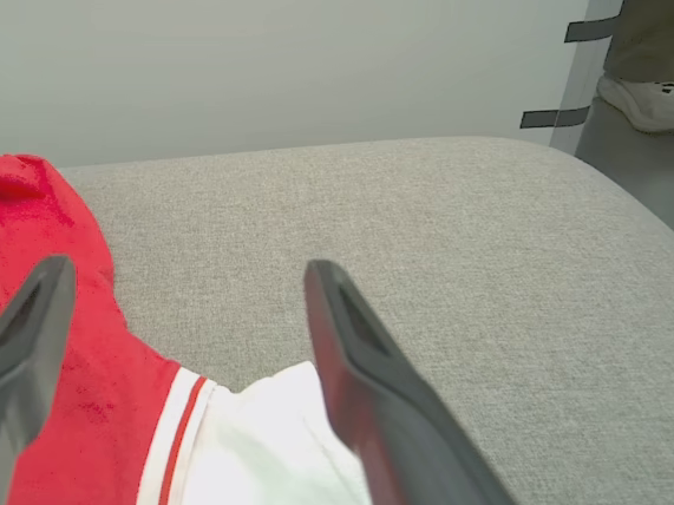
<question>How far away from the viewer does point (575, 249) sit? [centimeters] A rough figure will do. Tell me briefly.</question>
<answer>Depth: 39 cm.</answer>
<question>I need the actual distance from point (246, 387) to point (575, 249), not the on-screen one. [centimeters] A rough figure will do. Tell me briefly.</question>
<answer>Close to 23 cm.</answer>
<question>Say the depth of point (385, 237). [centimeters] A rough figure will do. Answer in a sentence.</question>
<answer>I'd estimate 37 cm.</answer>
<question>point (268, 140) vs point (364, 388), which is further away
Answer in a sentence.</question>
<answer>That would be point (268, 140).</answer>
